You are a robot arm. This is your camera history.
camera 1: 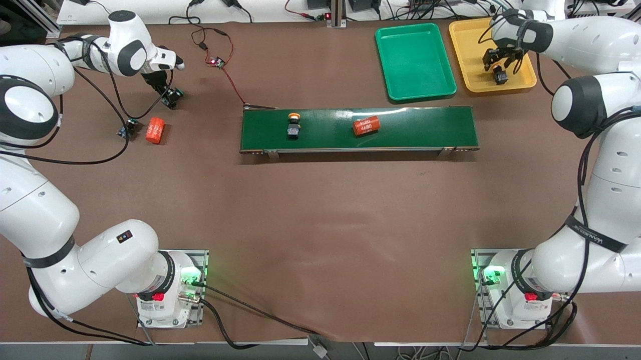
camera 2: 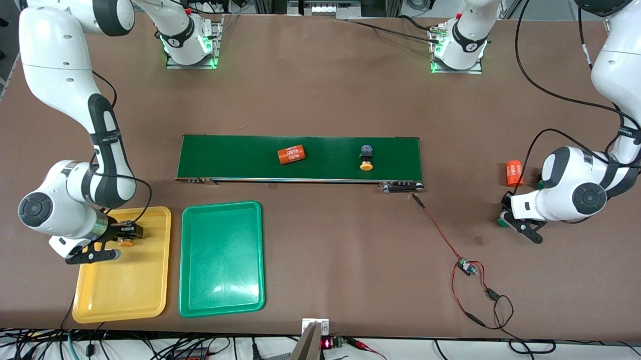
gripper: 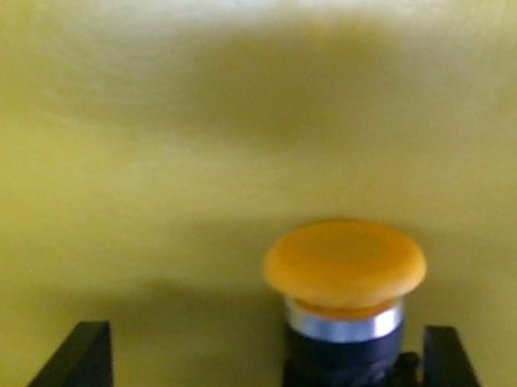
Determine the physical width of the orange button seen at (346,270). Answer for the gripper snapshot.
roughly 3.8 centimeters
